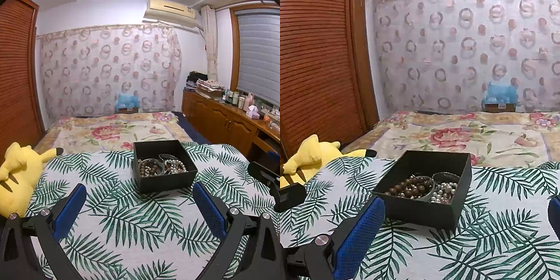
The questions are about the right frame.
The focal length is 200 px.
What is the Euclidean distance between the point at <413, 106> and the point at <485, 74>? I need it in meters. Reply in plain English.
It comes to 0.93 m.
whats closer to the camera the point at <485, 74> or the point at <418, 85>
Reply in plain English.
The nearer one is the point at <485, 74>.
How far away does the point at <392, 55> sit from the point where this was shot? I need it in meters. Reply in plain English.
Depth: 2.23 m.
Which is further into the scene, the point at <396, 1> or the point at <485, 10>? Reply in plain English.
The point at <396, 1>, I'd say.
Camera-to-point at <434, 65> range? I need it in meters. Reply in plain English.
2.10 m or so.
